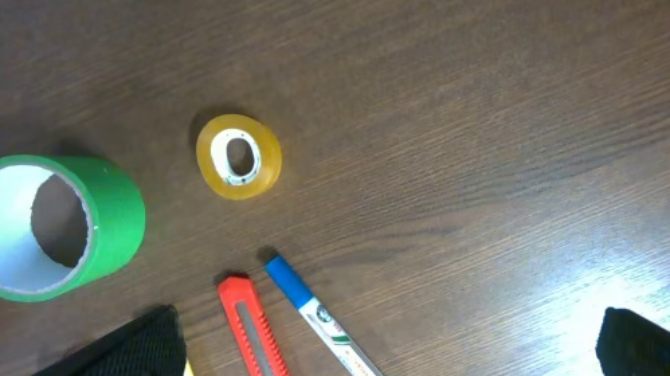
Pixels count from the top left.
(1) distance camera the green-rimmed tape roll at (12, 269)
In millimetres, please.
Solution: 278 mm
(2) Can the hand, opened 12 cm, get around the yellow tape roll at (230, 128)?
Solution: yes
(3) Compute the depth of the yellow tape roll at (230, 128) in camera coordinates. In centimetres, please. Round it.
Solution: 29 cm
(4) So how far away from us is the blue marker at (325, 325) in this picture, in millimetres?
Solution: 300 mm
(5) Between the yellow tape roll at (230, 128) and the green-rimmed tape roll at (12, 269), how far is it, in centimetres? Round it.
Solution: 17 cm
